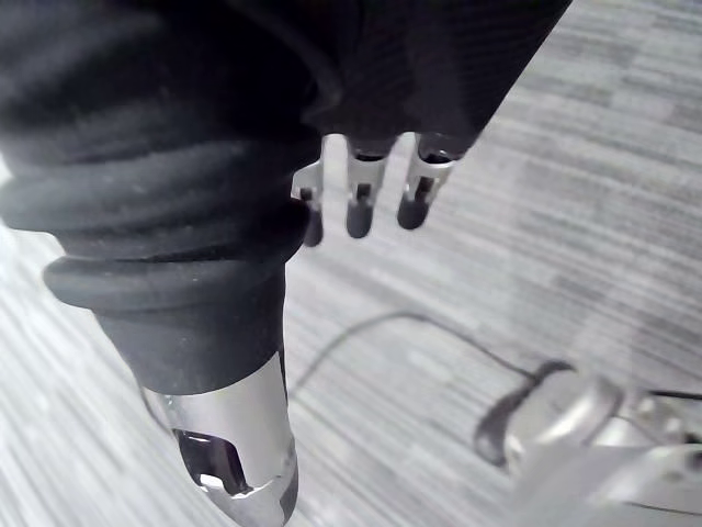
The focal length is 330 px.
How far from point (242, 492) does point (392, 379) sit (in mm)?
555

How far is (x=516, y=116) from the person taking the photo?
1.902ft

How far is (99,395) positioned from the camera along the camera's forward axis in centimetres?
84.7

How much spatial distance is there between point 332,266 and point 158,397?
0.615 meters

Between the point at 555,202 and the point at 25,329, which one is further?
the point at 25,329

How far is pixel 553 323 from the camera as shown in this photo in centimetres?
53.5

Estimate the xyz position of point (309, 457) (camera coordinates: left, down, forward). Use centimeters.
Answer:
(6.4, 35.6, 65.1)

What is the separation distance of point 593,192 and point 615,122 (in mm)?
117

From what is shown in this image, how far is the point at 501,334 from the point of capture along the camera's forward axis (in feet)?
1.811

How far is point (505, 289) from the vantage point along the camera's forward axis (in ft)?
1.822

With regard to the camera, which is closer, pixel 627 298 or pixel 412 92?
pixel 412 92

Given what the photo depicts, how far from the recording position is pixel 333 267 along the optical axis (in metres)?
0.679

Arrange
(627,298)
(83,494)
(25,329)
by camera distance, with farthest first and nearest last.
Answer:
1. (25,329)
2. (83,494)
3. (627,298)

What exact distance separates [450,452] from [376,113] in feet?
2.039

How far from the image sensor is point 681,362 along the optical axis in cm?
46.8

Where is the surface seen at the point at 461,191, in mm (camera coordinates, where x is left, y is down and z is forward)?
(-214, -152, 600)

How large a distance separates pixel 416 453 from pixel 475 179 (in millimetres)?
494

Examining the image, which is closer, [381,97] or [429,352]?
[381,97]

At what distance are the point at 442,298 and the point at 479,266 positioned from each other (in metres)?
0.083

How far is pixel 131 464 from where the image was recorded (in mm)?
778

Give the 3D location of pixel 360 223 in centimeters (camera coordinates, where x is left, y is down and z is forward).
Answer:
(-1.0, -2.9, 18.4)

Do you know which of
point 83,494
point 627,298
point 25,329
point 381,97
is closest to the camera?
point 381,97

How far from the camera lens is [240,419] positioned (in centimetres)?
7.4
